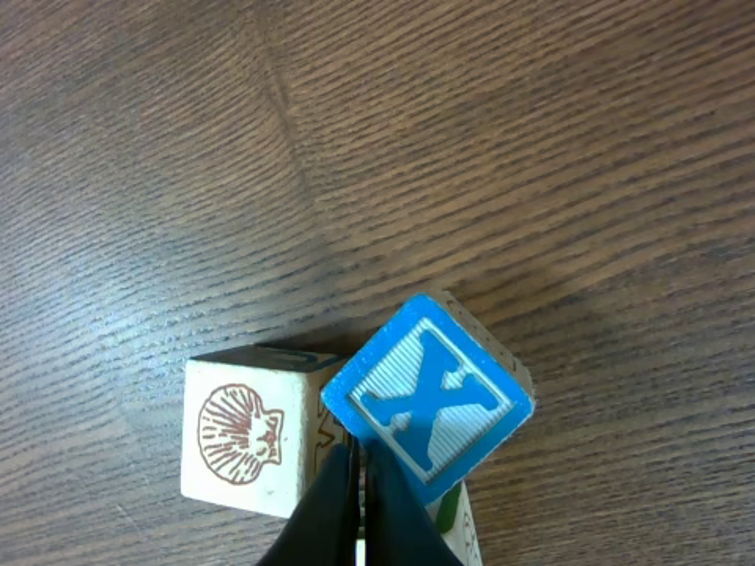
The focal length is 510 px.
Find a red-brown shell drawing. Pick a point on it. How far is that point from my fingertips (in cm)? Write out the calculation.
Where the fingertips would meet: at (360, 469), depth ~ 9.5 cm
Red-brown shell drawing: at (238, 426), depth ~ 10.5 cm
Forward = object depth - fingertip depth = 10.5 - 9.5 = 1.0 cm
Right of the fingertips ~ -2.5 cm
Down from the fingertips ~ -0.5 cm
Distance = sqrt(forward**2 + right**2 + down**2) = sqrt(1.0**2 + (-2.5)**2 + (-0.5)**2) = 2.7 cm
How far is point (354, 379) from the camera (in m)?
0.10
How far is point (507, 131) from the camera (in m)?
0.12
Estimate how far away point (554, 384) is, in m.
0.12
